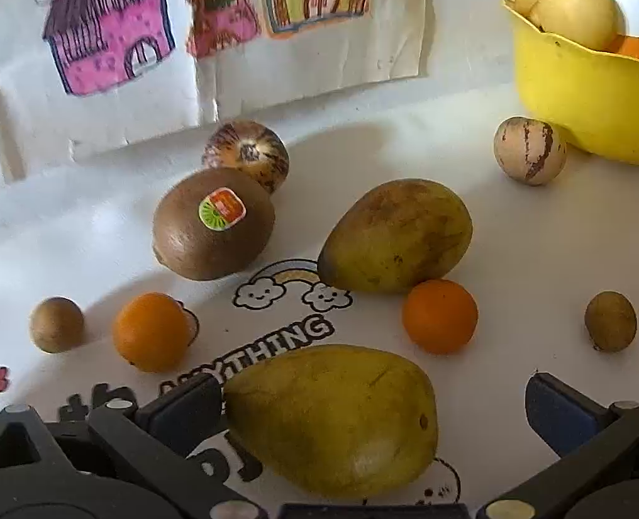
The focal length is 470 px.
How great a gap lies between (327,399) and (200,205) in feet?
0.391

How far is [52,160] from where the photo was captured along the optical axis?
0.254 meters

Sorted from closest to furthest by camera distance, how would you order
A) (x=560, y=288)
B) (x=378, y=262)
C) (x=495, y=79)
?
(x=378, y=262) < (x=560, y=288) < (x=495, y=79)

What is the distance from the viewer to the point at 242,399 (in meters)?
0.148

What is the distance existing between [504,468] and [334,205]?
18.0 centimetres

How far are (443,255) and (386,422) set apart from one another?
0.094 metres

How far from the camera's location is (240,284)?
24.2cm

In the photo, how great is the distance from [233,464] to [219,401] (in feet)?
0.186

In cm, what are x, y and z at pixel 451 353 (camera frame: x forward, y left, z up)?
(20.5, -6.0, -4.3)

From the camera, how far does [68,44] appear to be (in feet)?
0.752

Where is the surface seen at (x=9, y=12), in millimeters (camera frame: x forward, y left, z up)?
(197, 182, 139)

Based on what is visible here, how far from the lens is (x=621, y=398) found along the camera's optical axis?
177 mm

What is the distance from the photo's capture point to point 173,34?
255 millimetres

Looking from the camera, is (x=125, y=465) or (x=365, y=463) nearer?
(x=125, y=465)

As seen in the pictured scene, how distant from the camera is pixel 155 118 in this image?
0.917 ft

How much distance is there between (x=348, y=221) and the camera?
0.214m

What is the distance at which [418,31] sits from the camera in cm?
34.4

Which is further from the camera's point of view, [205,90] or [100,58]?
[205,90]

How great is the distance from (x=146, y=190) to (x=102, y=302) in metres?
0.097

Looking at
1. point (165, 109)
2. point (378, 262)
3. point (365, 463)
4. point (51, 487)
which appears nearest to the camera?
point (51, 487)

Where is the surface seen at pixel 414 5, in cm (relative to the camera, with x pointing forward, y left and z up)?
(32.5, -6.9, 19.9)

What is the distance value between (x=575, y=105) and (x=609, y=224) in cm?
9.1

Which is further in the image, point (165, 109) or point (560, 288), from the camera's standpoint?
point (165, 109)
